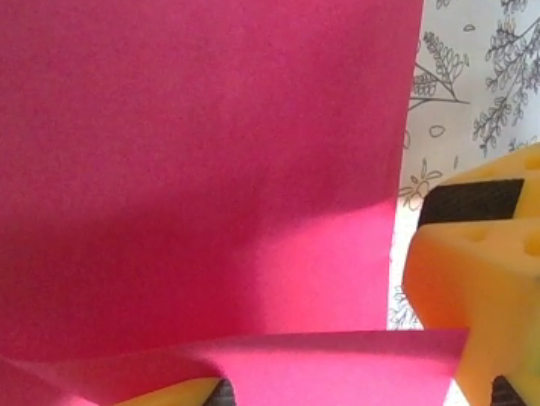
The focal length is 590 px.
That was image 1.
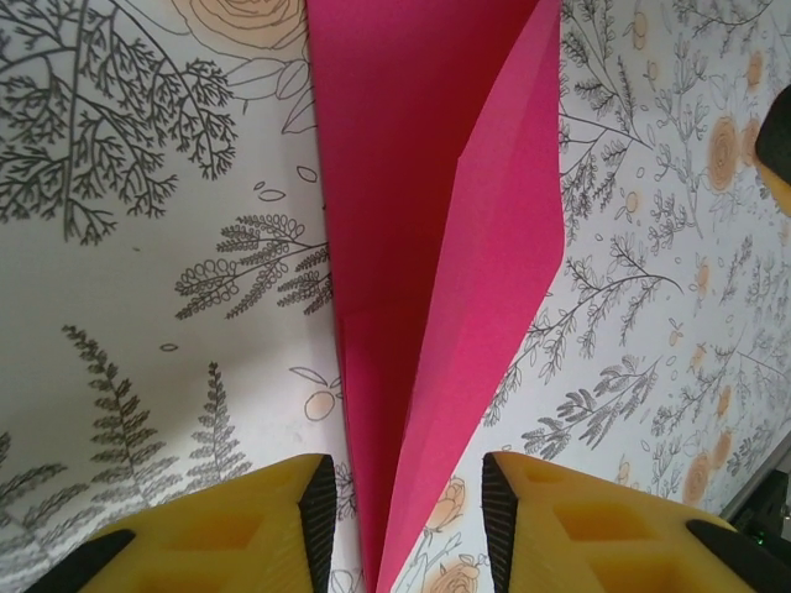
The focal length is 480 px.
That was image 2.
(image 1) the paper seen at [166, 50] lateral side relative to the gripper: Left
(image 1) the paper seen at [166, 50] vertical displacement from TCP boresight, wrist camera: Up 2.0 in
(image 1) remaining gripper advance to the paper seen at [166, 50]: 0.9 in
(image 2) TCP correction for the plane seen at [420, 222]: Right 0.1 in; up 1.3 in
